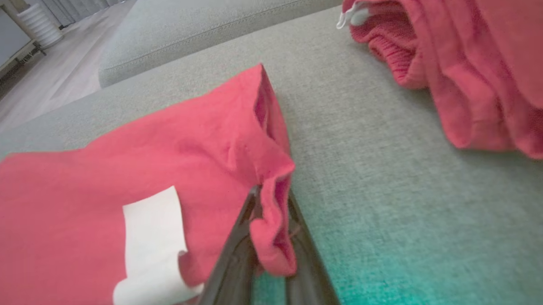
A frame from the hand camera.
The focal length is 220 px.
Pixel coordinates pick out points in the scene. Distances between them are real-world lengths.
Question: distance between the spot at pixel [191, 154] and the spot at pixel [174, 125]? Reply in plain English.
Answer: That's roughly 1.0 inches.

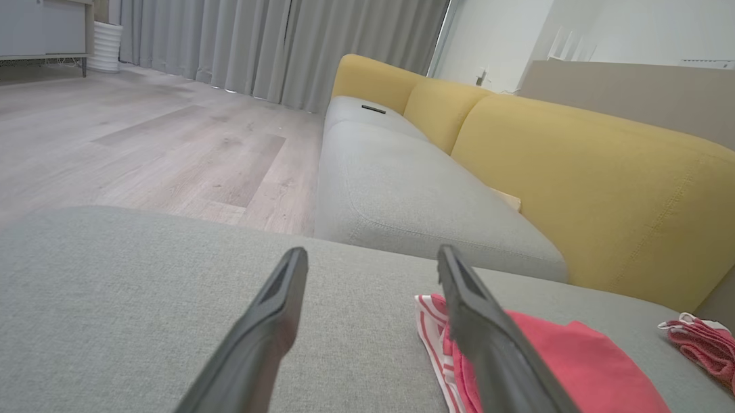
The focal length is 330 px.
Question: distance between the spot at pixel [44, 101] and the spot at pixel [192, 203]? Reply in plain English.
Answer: That's roughly 50.6 inches.

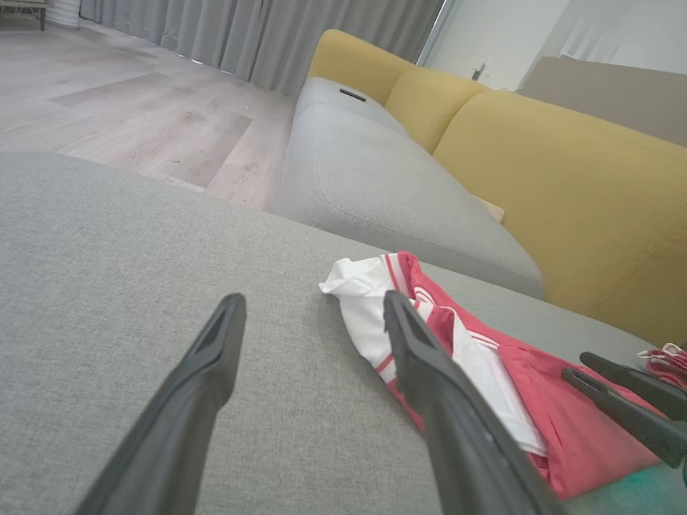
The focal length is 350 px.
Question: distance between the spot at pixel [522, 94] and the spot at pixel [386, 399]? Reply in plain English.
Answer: That's roughly 75.8 inches.

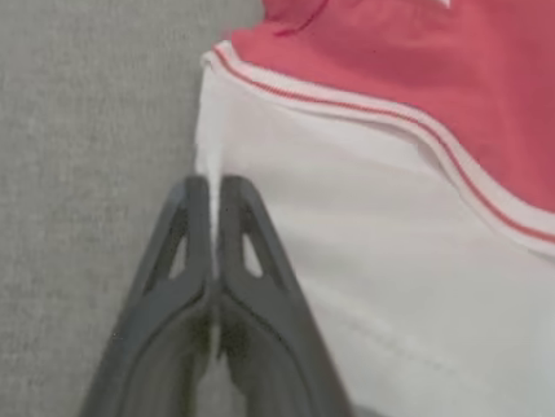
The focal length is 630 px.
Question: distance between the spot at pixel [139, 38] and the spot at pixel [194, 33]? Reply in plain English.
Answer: That's roughly 0.8 inches.

